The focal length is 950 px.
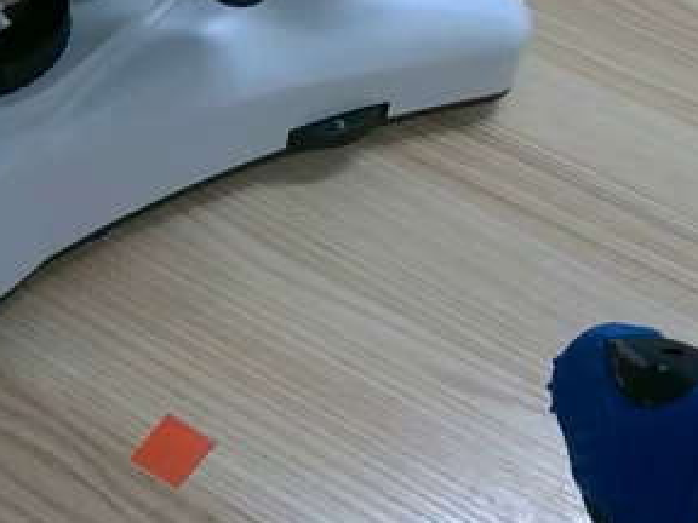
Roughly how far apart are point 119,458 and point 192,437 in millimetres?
24

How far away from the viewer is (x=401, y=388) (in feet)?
1.062

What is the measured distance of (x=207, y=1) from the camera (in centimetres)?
32.2

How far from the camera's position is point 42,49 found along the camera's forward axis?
0.274 m

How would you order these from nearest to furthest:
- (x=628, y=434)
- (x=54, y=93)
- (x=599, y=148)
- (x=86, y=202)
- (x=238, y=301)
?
(x=628, y=434), (x=54, y=93), (x=86, y=202), (x=238, y=301), (x=599, y=148)

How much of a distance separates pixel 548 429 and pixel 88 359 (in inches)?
6.21

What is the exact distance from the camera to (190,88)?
311mm

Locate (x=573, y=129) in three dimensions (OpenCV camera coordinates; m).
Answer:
(0.093, -0.055, 0.406)

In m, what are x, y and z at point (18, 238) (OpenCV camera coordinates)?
(-0.103, -0.007, 0.291)

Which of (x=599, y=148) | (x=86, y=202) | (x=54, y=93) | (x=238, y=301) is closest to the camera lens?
(x=54, y=93)

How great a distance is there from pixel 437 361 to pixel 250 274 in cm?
7.3

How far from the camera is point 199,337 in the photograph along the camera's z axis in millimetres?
324

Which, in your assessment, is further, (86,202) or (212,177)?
(212,177)

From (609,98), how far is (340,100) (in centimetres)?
13.4

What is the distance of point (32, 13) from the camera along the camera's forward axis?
0.278 metres

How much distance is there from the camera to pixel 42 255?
30.6 cm

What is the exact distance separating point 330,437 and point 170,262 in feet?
0.284

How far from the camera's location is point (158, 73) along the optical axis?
30.4 cm

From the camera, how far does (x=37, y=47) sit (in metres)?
0.272

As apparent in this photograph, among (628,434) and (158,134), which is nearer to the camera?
(628,434)

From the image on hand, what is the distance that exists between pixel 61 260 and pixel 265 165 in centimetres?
8.7

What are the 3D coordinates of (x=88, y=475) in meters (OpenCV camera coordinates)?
(-0.082, 0.067, 0.290)
